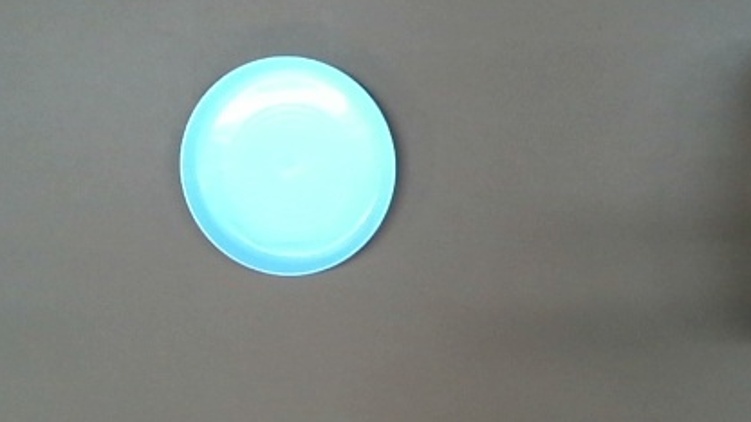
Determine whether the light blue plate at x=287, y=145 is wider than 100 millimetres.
Yes

